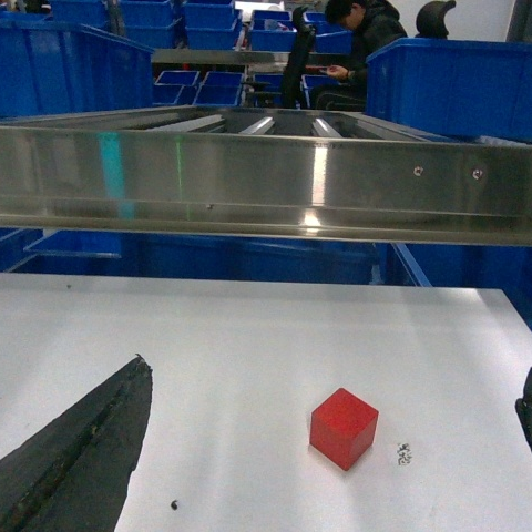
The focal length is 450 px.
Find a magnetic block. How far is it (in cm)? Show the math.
Position in the image: (343, 428)
Opposite edges: (322, 454), (363, 401)
Span in pixels = sqrt((363 - 322)^2 + (454 - 401)^2) = 67 px
Actual span ≈ 5.0 cm
Depth = focal length * actual span / span in pixels = 450 * 5.0 / 67 = 33.6 cm
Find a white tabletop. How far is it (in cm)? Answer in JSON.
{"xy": [211, 334], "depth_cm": 45.2}
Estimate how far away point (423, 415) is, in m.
0.368
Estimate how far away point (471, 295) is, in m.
0.534
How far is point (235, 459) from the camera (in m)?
0.327
